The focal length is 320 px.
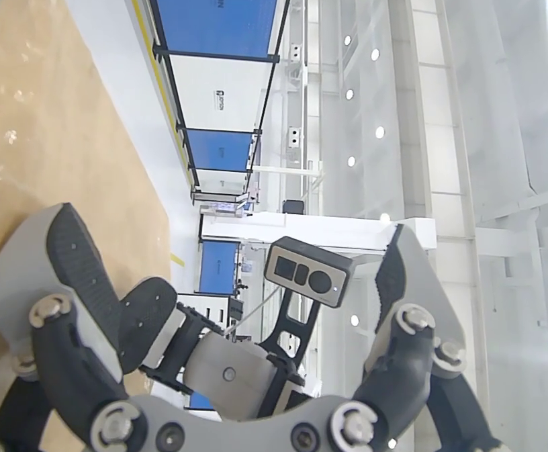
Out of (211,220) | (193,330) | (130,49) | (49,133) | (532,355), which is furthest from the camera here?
(211,220)

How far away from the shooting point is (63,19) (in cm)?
11.2

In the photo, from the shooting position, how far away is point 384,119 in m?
6.374

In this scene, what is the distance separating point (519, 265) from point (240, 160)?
4.154 meters

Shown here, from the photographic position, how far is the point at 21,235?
82 millimetres

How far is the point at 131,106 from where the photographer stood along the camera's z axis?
2331 millimetres

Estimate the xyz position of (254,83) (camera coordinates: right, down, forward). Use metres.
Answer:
(-0.189, -1.401, 3.084)

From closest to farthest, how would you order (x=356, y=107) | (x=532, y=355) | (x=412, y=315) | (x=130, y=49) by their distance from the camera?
(x=412, y=315) < (x=130, y=49) < (x=532, y=355) < (x=356, y=107)

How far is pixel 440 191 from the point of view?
546.8 cm

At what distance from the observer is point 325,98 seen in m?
7.157

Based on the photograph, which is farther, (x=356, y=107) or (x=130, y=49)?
(x=356, y=107)

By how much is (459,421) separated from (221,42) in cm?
304.5

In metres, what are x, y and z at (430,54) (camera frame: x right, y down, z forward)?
(2.730, -2.999, 5.662)

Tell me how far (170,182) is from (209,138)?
2.551ft

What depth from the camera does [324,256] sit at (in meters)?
0.256

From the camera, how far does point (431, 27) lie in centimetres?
567.4

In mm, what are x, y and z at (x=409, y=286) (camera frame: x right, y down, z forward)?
(38, 17, 95)

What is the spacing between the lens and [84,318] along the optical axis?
0.254ft

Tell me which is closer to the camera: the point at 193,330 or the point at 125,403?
the point at 125,403

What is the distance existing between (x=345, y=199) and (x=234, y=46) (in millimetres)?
4897

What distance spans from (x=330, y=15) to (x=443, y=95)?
3350 millimetres

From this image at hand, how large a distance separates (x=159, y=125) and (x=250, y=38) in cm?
128.5
